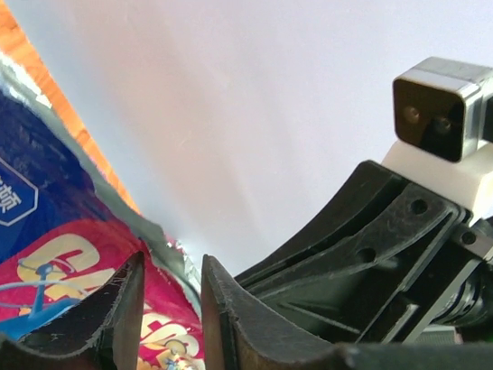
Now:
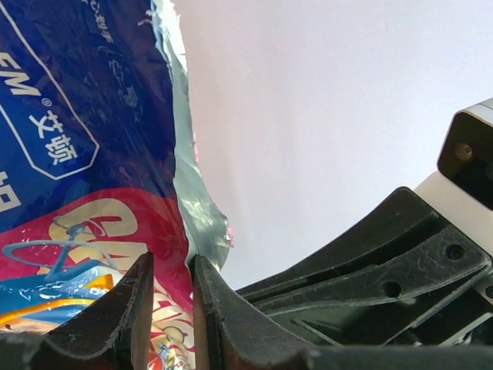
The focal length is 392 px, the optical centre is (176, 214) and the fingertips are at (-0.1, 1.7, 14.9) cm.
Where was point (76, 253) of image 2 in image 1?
[52, 291]
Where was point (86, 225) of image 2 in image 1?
[53, 264]
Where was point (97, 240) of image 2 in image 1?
[69, 277]
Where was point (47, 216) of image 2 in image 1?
[11, 259]
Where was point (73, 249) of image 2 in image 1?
[48, 288]
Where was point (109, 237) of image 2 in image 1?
[79, 272]
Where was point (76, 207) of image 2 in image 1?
[37, 247]
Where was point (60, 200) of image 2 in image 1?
[19, 243]
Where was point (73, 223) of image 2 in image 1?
[40, 263]
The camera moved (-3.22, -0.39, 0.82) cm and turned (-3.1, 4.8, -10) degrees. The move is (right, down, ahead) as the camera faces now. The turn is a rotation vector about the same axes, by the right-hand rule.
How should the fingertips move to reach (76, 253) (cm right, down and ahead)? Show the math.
Match in image 1: (52, 291)
Lens distortion: small
Corrected for the turn = (52, 291) rotated by (3.1, -4.8, 10) degrees = (6, 245)
Parallax in x = 6 - 76 = -70 px
Pixels from centre = 6 - 176 = -170 px
Depth = (focal length * move right - pixels from centre * move ahead) / parallax = (392 * (-3.22) - (-170) * 0.82) / (-70) = (-1262.24 - (-139.4)) / (-70) = -1122.84 / (-70) = 16.0 cm
Right of the camera = (x - centre x) * depth / focal length = (76 - 176) * 16.0 / 392 = -4.1 cm
Down from the camera = (y - centre y) * depth / focal length = (253 - 214) * 16.0 / 392 = 1.6 cm
Offset = (right, down, depth) - fingertips = (-4.1, 1.6, 16.0) - (-0.1, 1.7, 14.9) = (-4.0, -0.1, 1.1) cm
Between the fingers? maybe
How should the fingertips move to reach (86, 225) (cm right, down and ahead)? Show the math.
Match in image 1: (53, 264)
Lens distortion: small
Corrected for the turn = (53, 264) rotated by (3.1, -4.8, 10) degrees = (11, 218)
Parallax in x = 11 - 86 = -75 px
Pixels from centre = 11 - 176 = -165 px
Depth = (focal length * move right - pixels from centre * move ahead) / parallax = (392 * (-3.22) - (-165) * 0.82) / (-75) = (-1262.24 - (-135.3)) / (-75) = -1126.94 / (-75) = 15.0 cm
Right of the camera = (x - centre x) * depth / focal length = (86 - 176) * 15.0 / 392 = -3.4 cm
Down from the camera = (y - centre y) * depth / focal length = (225 - 214) * 15.0 / 392 = 0.4 cm
Offset = (right, down, depth) - fingertips = (-3.4, 0.4, 15.0) - (-0.1, 1.7, 14.9) = (-3.3, -1.3, 0.1) cm
Between the fingers? maybe
